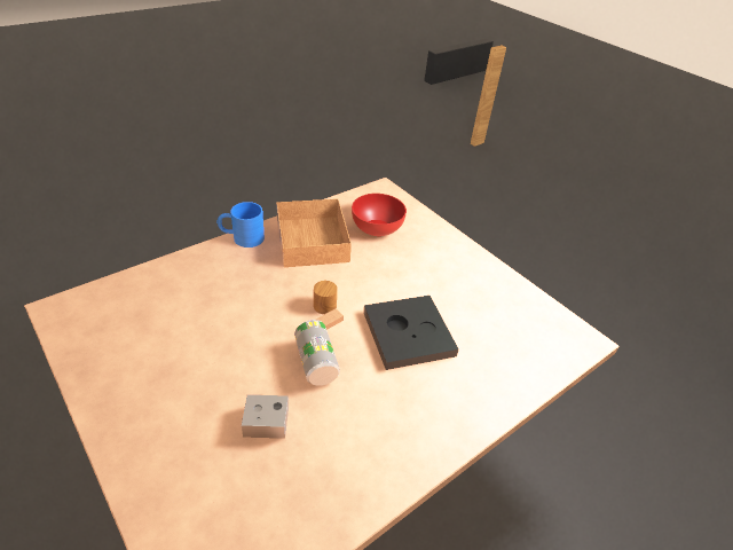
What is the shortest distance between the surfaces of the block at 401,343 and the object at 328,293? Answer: 62 millimeters.
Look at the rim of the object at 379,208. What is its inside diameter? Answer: 137 millimeters.
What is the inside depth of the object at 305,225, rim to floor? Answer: 58 millimeters.
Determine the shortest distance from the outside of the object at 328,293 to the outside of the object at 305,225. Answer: 117 millimeters.
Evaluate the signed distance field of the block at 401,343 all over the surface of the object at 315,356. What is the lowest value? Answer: 99 millimeters.
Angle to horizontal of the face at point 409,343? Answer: 2°.
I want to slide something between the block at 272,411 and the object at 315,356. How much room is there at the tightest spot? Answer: 54 millimeters.
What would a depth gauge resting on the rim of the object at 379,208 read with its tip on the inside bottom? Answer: 62 millimeters.
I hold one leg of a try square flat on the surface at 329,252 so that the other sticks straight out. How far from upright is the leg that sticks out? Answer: 90°.
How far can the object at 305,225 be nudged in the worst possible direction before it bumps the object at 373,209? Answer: 25 millimeters.
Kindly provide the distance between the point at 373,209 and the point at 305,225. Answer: 193 millimeters.
